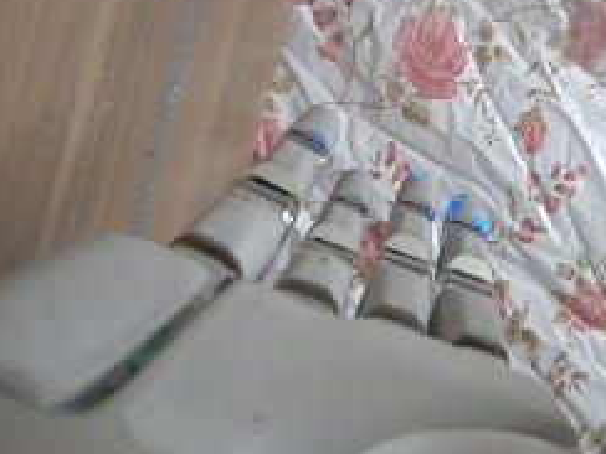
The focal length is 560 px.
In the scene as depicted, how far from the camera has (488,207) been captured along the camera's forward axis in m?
0.56

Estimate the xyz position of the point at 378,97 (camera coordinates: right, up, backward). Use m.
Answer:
(0.080, 0.122, -0.560)

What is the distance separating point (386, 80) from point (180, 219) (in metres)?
0.26

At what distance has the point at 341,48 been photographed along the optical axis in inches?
21.98

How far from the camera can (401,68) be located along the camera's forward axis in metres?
0.55

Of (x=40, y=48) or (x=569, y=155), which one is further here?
(x=569, y=155)

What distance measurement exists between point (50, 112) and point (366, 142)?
0.38m

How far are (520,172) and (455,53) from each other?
134mm

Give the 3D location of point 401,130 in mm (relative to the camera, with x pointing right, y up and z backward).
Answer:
(103, 92, -562)

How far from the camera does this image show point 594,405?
1.892 ft

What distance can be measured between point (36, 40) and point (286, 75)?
1.272ft

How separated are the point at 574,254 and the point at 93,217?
0.47m

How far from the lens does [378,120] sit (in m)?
0.56

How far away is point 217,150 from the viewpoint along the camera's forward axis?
0.44 metres

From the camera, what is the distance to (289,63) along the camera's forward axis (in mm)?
568

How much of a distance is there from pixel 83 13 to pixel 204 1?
0.397ft

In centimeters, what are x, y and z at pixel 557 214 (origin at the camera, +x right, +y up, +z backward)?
(27.1, 1.1, -54.7)

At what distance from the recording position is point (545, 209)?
548 millimetres

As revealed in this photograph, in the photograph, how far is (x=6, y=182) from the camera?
0.21 meters
